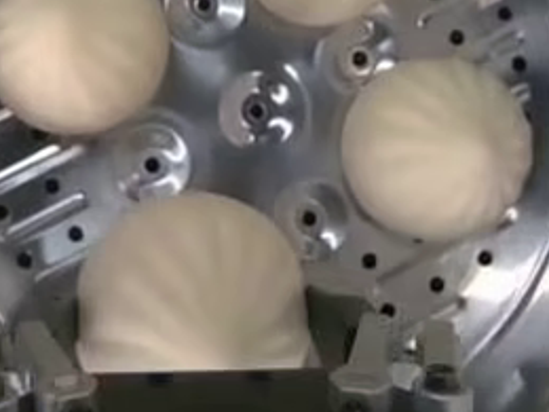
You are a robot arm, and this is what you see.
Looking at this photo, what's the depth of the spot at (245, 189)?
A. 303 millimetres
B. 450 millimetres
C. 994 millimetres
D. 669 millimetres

A

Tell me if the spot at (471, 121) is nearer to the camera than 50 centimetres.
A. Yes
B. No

A

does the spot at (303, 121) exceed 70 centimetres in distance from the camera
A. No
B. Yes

A

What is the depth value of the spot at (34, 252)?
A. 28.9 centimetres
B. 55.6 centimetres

A

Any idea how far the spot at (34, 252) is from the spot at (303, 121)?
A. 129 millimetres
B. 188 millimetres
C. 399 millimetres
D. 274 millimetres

A

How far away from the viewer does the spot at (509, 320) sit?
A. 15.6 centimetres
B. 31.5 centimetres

B

